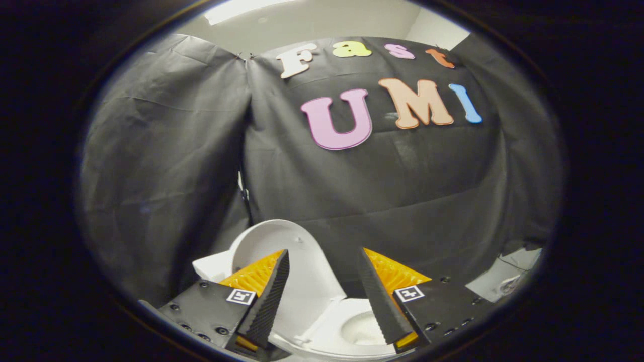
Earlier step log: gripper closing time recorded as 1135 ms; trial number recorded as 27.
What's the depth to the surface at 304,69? 0.644 m
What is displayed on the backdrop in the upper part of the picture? Colourful letters reading "Fast UMI"
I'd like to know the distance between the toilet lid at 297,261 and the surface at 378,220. 0.371 m
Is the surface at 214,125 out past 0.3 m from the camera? yes
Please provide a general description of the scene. A wide-angle view shows two gripper fingers with black and orange-yellow parts in front of a white toilet. Behind it hangs a dark cloth backdrop decorated with colourful letters. The edges of the circular view are black.
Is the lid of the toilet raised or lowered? The toilet lid is raised.
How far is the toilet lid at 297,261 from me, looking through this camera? 0.421 m
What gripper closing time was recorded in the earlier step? 1135 ms
